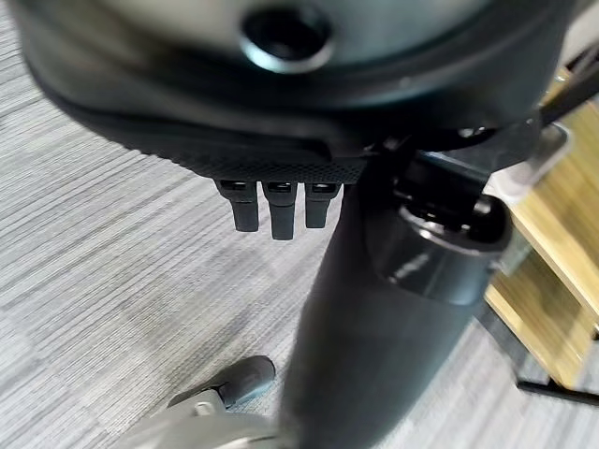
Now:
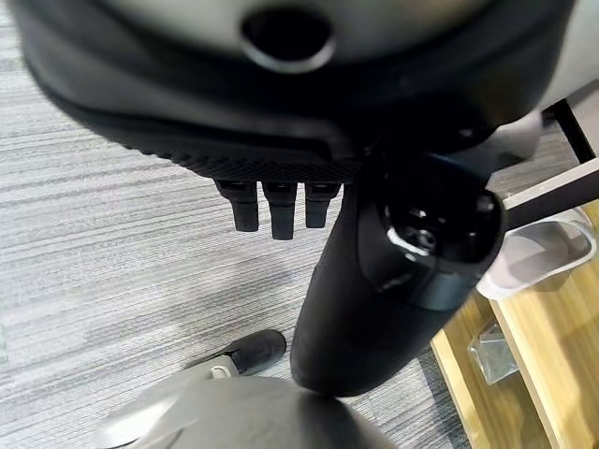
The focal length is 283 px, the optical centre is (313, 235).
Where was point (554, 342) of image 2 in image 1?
[557, 223]
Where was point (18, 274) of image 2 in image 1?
[71, 358]
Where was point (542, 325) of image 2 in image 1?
[545, 214]
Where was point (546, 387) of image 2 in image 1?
[563, 258]
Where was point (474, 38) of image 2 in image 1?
on the gripper
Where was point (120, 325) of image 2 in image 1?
[192, 360]
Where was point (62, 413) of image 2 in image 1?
out of view
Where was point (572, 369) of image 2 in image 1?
[576, 238]
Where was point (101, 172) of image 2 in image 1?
[104, 229]
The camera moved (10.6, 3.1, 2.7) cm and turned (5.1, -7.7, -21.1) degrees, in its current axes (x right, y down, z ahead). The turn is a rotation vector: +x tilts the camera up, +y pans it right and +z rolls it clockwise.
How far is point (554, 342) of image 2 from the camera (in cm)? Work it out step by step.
Match in image 1: (557, 223)
Lens distortion: small
Corrected for the turn = (557, 223) rotated by (-5.1, 7.7, 21.1) degrees = (617, 358)
Shift in x = 617 - 554 = 63 px
Pixels from centre = 617 - 313 = 304 px
Depth = (focal length * move right - pixels from centre * move ahead) / shift = (283 * 10.6 - 304 * 2.7) / 63 = (2999.8 - 820.8) / 63 = 2179 / 63 = 34.6 cm
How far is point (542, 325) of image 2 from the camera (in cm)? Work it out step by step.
Match in image 1: (545, 214)
Lens distortion: small
Corrected for the turn = (545, 214) rotated by (-5.1, 7.7, 21.1) degrees = (605, 343)
Shift in x = 605 - 542 = 63 px
Pixels from centre = 605 - 313 = 292 px
Depth = (focal length * move right - pixels from centre * move ahead) / shift = (283 * 10.6 - 292 * 2.7) / 63 = (2999.8 - 788.4) / 63 = 2211.4 / 63 = 35.1 cm
